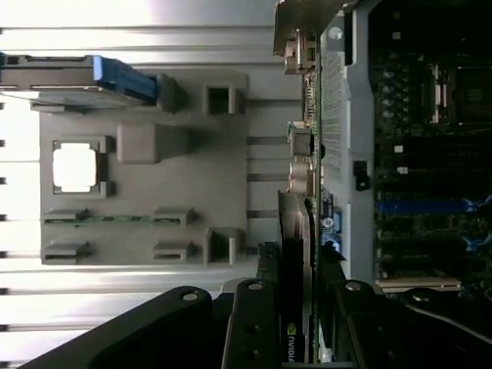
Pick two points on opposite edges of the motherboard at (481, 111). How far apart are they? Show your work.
Real size ≈ 30.1 cm
Endpoints: (481, 8), (481, 293)
Size in the image = 293 − 8 = 285 px
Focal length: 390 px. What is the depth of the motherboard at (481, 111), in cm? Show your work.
Distance = focal length × real size ÷ size in the image = 390 × 30.1 ÷ 285 = 41.2 cm
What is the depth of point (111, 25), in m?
0.410
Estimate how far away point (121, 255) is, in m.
0.405
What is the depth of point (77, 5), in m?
0.409
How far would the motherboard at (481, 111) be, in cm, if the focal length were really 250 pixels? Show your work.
Distance = focal length × real size ÷ size in the image = 250 × 30.1 ÷ 285 = 26.4 cm
